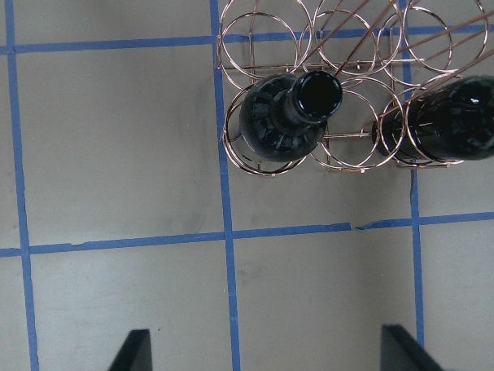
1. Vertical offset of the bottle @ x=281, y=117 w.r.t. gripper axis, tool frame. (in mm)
103 up
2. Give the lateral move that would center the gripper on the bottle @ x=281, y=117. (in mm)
20 right
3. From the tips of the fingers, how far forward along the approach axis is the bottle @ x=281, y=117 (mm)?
115
